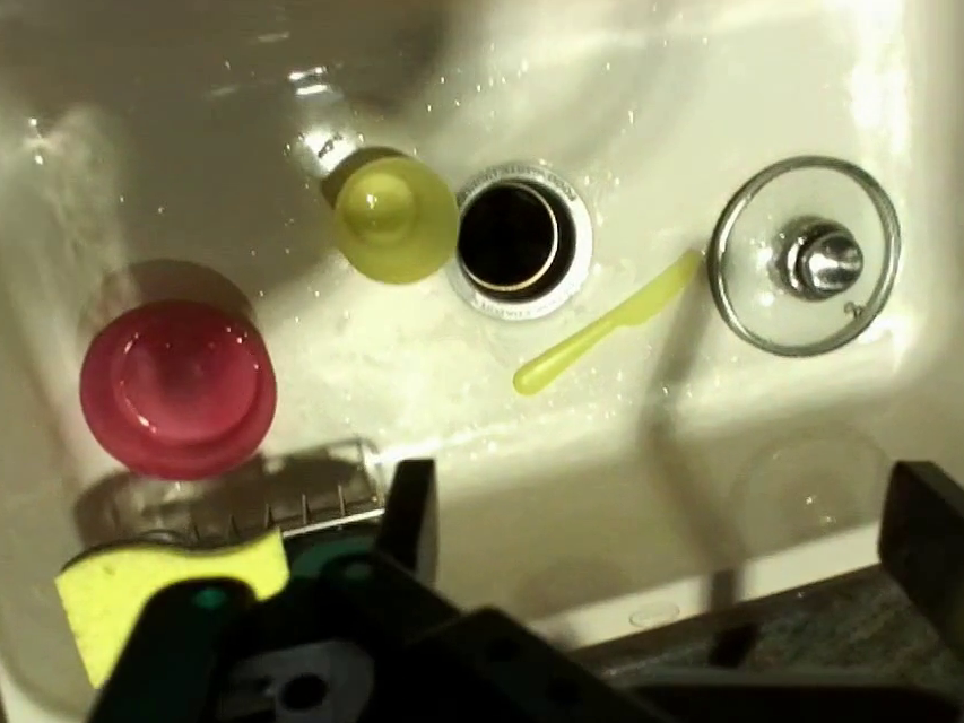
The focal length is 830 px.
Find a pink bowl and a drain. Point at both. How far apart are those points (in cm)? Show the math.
Pink bowl: pixel (179, 384), depth ≈ 54.8 cm
Drain: pixel (524, 234), depth ≈ 60.3 cm
Gap across the image ≈ 25.5 cm
Depth gap = 60.3 − 54.8 = 5.5 cm
Total distance = √(gap across the image² + depth gap²) = √(25.5² + 5.5²) = 26.1 cm
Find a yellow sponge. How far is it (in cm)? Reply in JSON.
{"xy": [109, 582], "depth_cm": 44.6}
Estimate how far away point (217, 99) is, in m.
0.534
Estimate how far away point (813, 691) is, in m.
0.094
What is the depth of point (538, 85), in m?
0.573
